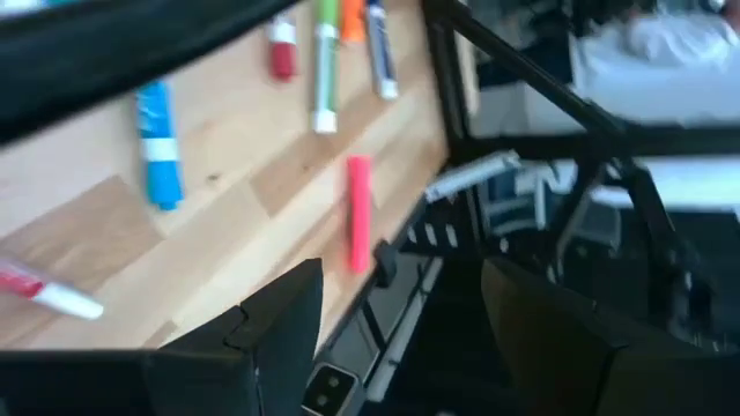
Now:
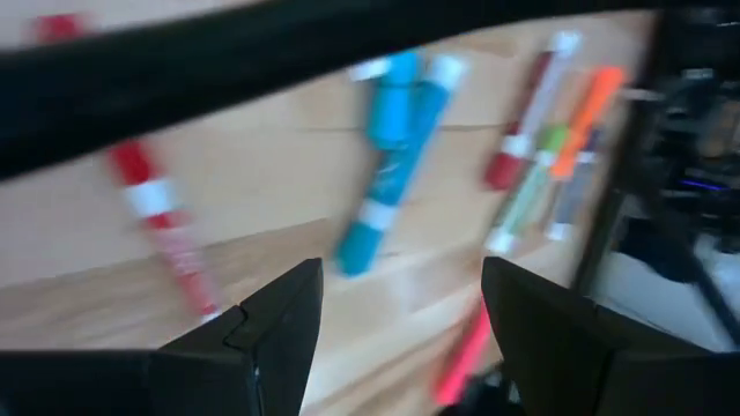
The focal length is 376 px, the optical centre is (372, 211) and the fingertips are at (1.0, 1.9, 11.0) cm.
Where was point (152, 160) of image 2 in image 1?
out of view
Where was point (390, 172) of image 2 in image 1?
[147, 109]
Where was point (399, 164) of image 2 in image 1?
[151, 98]
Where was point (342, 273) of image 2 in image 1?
[160, 211]
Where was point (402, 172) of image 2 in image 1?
[159, 103]
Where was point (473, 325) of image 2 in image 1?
[353, 197]
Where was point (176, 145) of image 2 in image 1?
out of view
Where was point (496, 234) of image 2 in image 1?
[316, 116]
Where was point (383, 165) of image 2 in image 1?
[136, 104]
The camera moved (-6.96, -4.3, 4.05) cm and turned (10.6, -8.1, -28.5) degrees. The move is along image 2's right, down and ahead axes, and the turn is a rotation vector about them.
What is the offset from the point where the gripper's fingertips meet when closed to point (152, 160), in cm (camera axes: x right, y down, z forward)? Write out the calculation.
In image 1: out of view, so can't triangulate
Estimated depth ≈ 12.2 cm
Right of the camera = (x - centre x) * depth / focal length = (152 - 372) * 12.2 / 376 = -7.1 cm
Down from the camera = (y - centre y) * depth / focal length = (160 - 211) * 12.2 / 376 = -1.7 cm
From the fingertips = (right, down, depth) - fingertips = (-7.1, -1.7, 12.2) - (1.0, 1.9, 11.0) = (-8.1, -3.6, 1.2) cm
Is that point where the fingertips would close? no
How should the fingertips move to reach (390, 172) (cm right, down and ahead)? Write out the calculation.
In image 1: (147, 109)
Lens distortion: small
With the camera's turn undone = (147, 109) rotated by (-10.6, 8.1, 28.5) degrees = (271, 110)
Shift in x = 271 - 390 = -119 px
Pixels from centre = 271 - 372 = -101 px
Depth = (focal length * move right - pixels from centre * move ahead) / shift = (376 * (-6.96) - (-101) * 4.05) / (-119) = (-2616.96 - (-409.05)) / (-119) = -2207.91 / (-119) = 18.6 cm
Right of the camera = (x - centre x) * depth / focal length = (390 - 372) * 18.6 / 376 = 0.9 cm
Down from the camera = (y - centre y) * depth / focal length = (172 - 211) * 18.6 / 376 = -1.9 cm
From the fingertips = (right, down, depth) - fingertips = (0.9, -1.9, 18.6) - (1.0, 1.9, 11.0) = (-0.1, -3.8, 7.6) cm
Is that point where the fingertips would close? no
